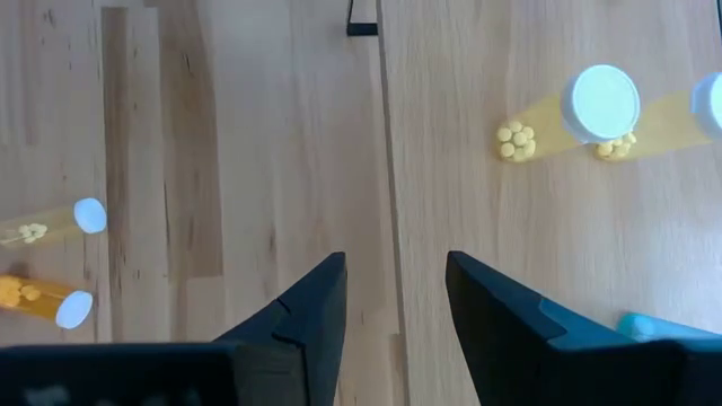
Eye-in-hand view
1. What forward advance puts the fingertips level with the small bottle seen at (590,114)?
3.2 cm
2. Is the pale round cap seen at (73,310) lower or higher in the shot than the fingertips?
lower
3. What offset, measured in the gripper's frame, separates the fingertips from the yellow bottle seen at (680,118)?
right 11.2 cm; up 3.7 cm; forward 5.0 cm
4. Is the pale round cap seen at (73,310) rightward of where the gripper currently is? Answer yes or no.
no
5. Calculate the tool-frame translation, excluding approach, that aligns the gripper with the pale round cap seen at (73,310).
left 22.7 cm; down 11.1 cm
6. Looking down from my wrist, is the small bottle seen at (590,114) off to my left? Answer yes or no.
no
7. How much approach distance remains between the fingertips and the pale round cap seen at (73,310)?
12.4 cm
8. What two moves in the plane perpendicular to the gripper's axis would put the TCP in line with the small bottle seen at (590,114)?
right 6.5 cm; up 4.1 cm
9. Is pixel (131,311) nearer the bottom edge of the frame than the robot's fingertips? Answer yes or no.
yes
